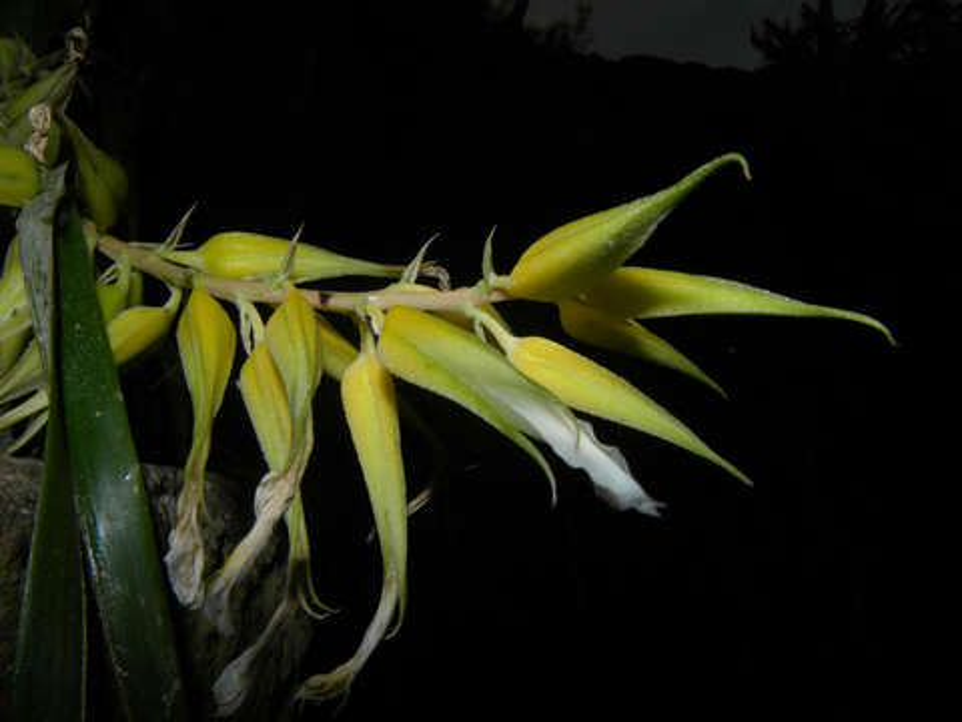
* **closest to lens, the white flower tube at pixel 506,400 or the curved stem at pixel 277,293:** white flower tube
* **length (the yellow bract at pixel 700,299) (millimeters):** 58
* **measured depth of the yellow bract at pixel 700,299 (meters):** 0.146
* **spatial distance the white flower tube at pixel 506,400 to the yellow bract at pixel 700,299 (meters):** 0.041
